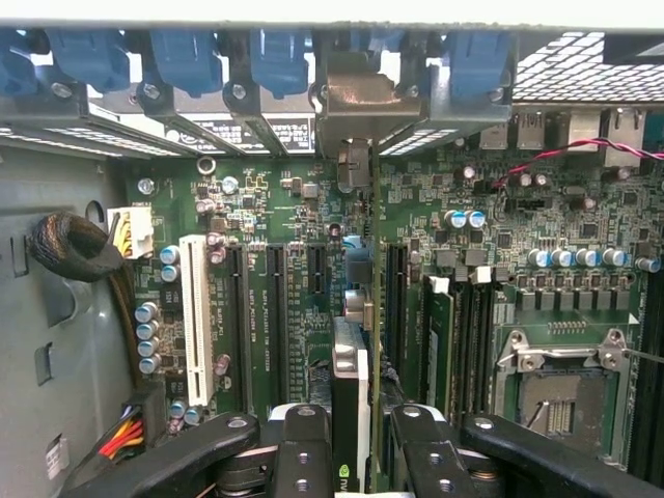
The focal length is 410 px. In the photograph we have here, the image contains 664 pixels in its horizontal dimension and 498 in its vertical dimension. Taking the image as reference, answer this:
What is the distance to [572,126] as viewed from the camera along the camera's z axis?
178mm

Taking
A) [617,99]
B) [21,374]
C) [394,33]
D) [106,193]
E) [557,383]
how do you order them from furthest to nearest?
1. [557,383]
2. [106,193]
3. [617,99]
4. [21,374]
5. [394,33]

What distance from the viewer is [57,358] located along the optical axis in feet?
0.526

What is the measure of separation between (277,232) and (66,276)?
9.5 cm

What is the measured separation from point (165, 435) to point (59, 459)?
55 millimetres

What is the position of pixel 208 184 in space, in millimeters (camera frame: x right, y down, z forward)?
(-62, -35, 205)

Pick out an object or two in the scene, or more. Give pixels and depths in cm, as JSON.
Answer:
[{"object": "motherboard", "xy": [289, 208], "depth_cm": 20.8}]

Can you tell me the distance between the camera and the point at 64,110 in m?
0.095

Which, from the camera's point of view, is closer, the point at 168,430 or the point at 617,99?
the point at 617,99

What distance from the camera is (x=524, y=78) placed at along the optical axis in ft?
0.447

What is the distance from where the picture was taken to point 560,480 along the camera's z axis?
80mm

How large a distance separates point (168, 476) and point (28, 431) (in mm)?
106

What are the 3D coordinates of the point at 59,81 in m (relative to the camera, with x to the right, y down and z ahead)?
(-0.062, -0.040, 0.093)

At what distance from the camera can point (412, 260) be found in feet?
0.700

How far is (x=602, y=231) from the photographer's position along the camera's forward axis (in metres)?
0.215

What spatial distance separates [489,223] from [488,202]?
1.1 centimetres

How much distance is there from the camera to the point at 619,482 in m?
0.076

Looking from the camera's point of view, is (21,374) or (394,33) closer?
(394,33)
